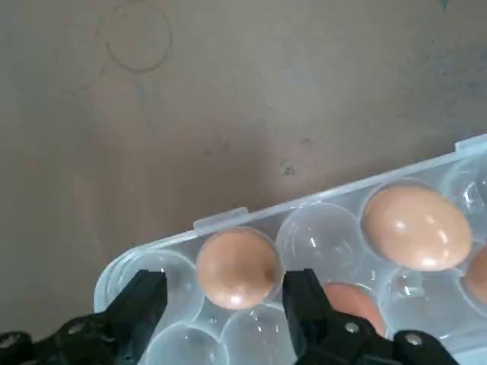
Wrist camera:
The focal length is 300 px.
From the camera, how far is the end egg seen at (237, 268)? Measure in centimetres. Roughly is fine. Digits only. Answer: 15
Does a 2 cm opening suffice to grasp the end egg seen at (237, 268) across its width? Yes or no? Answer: No
